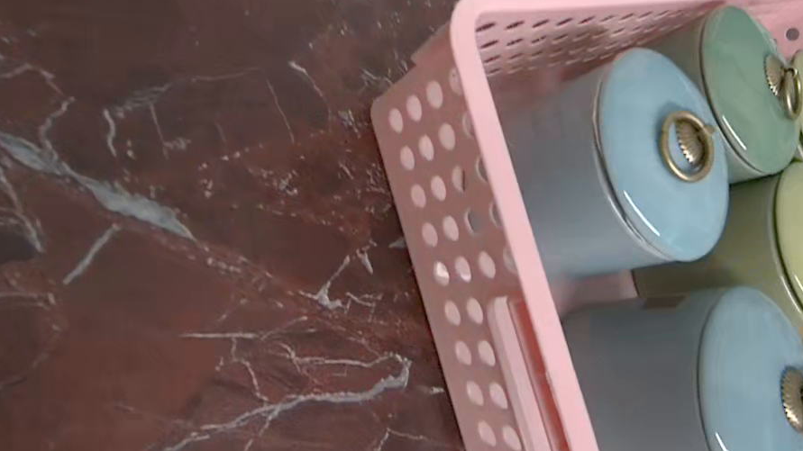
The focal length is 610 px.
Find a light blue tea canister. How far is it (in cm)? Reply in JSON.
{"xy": [616, 158], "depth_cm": 21.5}
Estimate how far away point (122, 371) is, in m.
0.189
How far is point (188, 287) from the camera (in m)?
0.206
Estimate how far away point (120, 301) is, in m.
0.193
